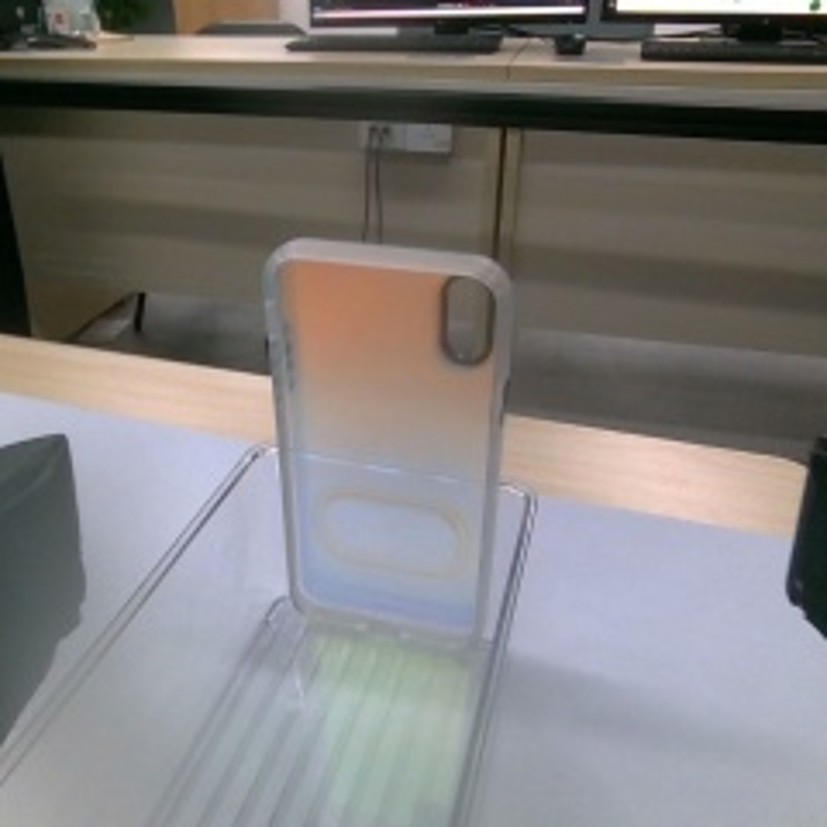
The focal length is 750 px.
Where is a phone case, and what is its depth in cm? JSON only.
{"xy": [391, 322], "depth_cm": 22.0}
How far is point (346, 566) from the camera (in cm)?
27.8
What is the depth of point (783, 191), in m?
1.272
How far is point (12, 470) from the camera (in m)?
0.078
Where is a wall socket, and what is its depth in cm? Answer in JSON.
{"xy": [411, 143], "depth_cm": 138.1}
